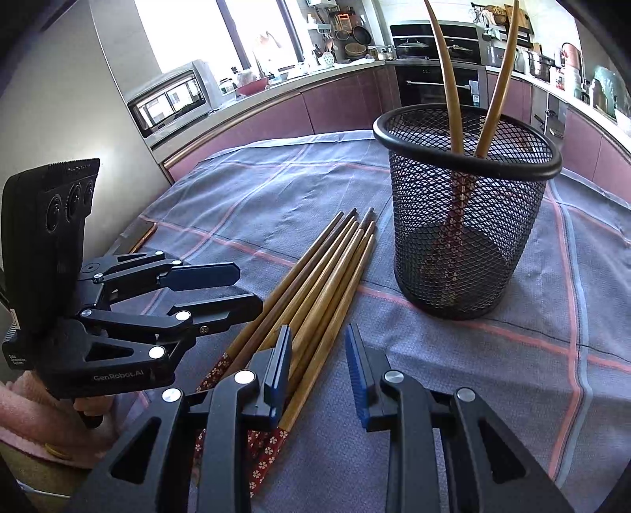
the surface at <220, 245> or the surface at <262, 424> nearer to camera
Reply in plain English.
The surface at <262, 424>, I think.
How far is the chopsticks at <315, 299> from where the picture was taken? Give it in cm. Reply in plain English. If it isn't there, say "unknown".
Its depth is about 15.2 cm.
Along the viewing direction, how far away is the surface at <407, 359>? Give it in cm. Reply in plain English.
It's 11.4 cm away.
